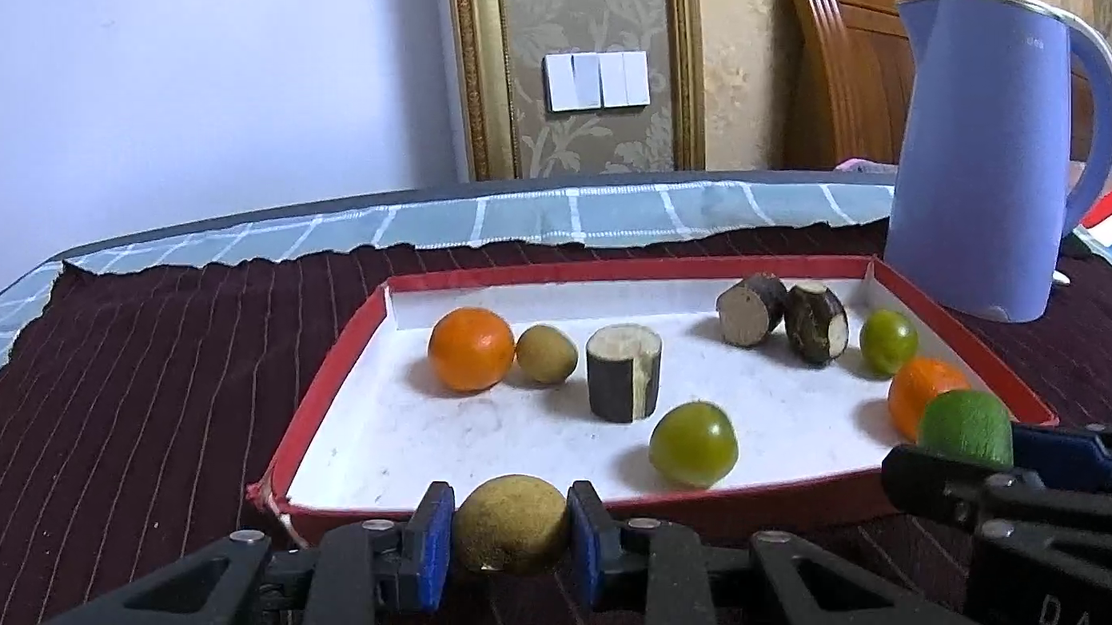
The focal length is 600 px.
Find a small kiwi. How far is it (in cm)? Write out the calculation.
Pixel: (546, 353)
Opposite edges: (540, 383), (553, 327)
Size in pixels = √((553 - 540)² + (383 - 327)²) = 57 px
Real size ≈ 2.8 cm
Distance = focal length × real size / size in pixels = 600 × 2.8 / 57 = 29.5 cm
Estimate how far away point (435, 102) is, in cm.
89.8
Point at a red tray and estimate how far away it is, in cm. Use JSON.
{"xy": [324, 373], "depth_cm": 26.2}
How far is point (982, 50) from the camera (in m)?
0.258
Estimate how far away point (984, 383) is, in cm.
22.7
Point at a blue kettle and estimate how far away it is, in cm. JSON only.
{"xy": [992, 153], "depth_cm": 28.1}
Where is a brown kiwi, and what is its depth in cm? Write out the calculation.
Pixel: (510, 525)
Opposite edges: (509, 475), (512, 574)
Size in pixels = √((512 - 509)² + (574 - 475)²) = 99 px
Real size ≈ 2.4 cm
Distance = focal length × real size / size in pixels = 600 × 2.4 / 99 = 14.5 cm
